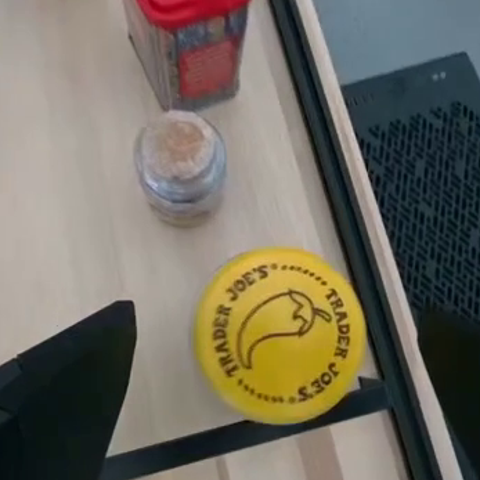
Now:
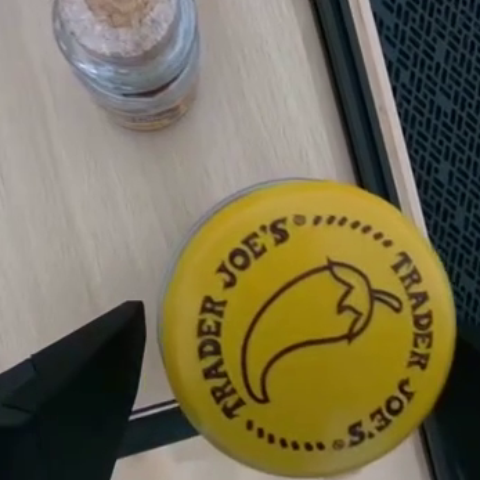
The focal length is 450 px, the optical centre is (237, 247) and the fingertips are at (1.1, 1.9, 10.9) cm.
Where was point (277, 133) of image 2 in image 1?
[279, 229]
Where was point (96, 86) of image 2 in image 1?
[156, 195]
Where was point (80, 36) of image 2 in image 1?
[152, 165]
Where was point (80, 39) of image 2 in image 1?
[152, 166]
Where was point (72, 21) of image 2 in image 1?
[148, 156]
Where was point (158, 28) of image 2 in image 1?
[203, 161]
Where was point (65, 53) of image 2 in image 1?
[139, 174]
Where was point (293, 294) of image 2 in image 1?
[269, 306]
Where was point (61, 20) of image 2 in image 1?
[141, 155]
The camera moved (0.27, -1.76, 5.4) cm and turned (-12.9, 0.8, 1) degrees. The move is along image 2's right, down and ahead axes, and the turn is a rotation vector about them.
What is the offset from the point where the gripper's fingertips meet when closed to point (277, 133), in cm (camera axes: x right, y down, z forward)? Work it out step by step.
Same point in image 1: (279, 229)
Lens distortion: small
Corrected for the turn = (279, 229) rotated by (12.9, -0.8, -1) degrees = (273, 124)
Disparity in y = 124 - 133 = -9 px, too small to triangulate
Depth by eye: about 17.8 cm
Right of the camera = (x - centre x) * depth / focal length = (277 - 237) * 17.8 / 450 = 1.6 cm
Down from the camera = (y - centre y) * depth / focal length = (133 - 247) * 17.8 / 450 = -4.5 cm
From the fingertips = (right, down, depth) - fingertips = (1.6, -4.5, 17.8) - (1.1, 1.9, 10.9) = (0.5, -6.4, 6.9) cm
Between the fingers? no
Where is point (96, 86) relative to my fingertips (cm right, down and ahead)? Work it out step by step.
Same point in image 1: (156, 195)
Lens distortion: small
Corrected for the turn = (156, 195) rotated by (12.9, -0.8, -1) degrees = (143, 89)
Disparity in x = 143 - 96 = 47 px
Pixels from centre = 143 - 237 = -94 px
Depth = (focal length * move right - pixels from centre * move ahead) / disparity = (450 * 0.27 - (-94) * 5.4) / 47 = (121.5 - (-507.6)) / 47 = 629.1 / 47 = 13.4 cm
Right of the camera = (x - centre x) * depth / focal length = (96 - 237) * 13.4 / 450 = -4.2 cm
Down from the camera = (y - centre y) * depth / focal length = (86 - 247) * 13.4 / 450 = -4.8 cm
From the fingertips = (right, down, depth) - fingertips = (-4.2, -4.8, 13.4) - (1.1, 1.9, 10.9) = (-5.3, -6.7, 2.5) cm
Between the fingers? no
